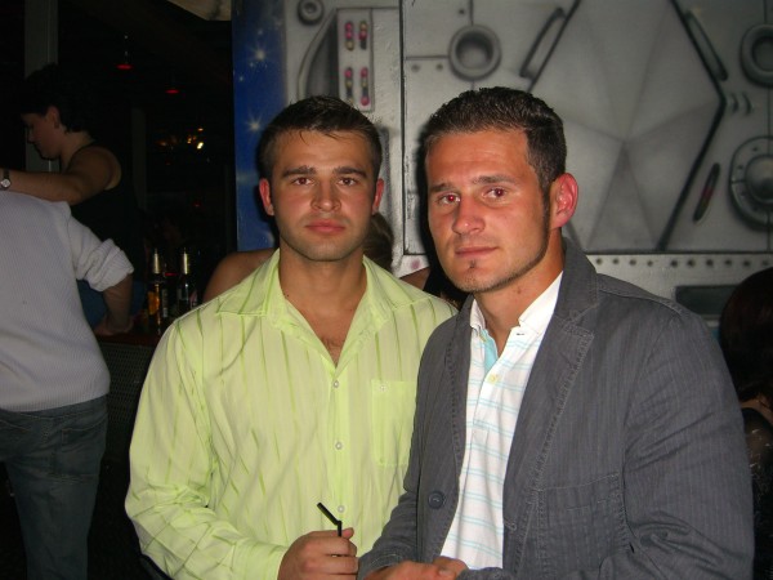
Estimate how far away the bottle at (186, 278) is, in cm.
232.0
